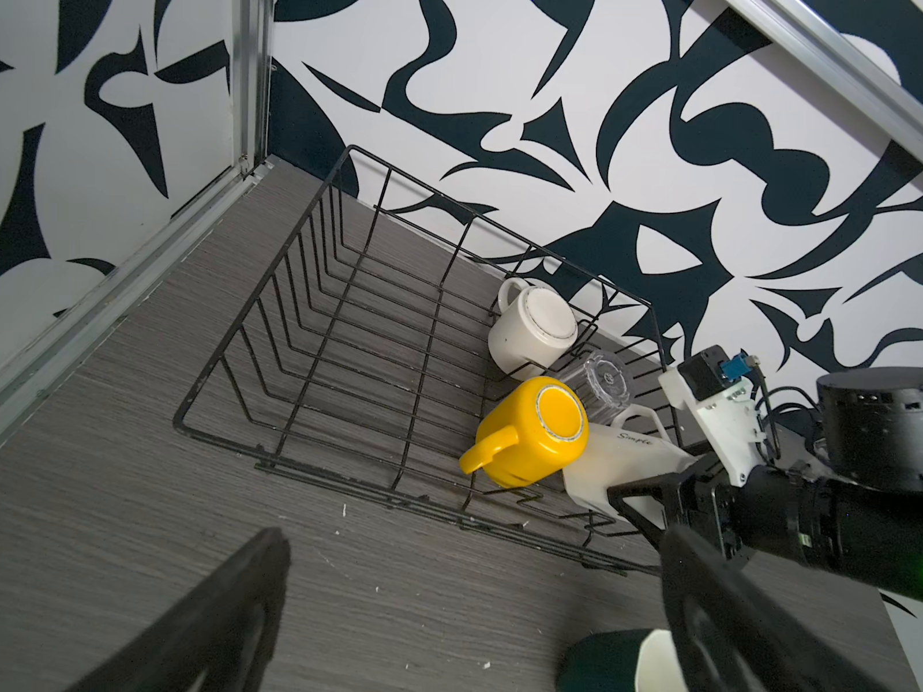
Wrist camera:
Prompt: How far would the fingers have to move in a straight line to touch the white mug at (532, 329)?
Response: Approximately 343 millimetres.

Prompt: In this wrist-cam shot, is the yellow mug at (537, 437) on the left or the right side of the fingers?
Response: The yellow mug at (537, 437)? right.

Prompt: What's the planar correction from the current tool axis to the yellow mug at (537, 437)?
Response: To center the yellow mug at (537, 437) on the tool axis, the gripper moves 60 millimetres to the right and 133 millimetres down.

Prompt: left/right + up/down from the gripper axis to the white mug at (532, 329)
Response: To line the gripper up with the white mug at (532, 329) in its own frame, it should move 72 millimetres to the right and 101 millimetres down.

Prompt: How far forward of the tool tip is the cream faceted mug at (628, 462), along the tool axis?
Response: 191 millimetres ahead.

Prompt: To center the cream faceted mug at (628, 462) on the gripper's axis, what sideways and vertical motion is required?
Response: It's 141 millimetres to the right and 158 millimetres down in the gripper's frame.

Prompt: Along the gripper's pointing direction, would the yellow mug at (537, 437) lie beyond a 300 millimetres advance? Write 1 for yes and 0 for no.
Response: 0

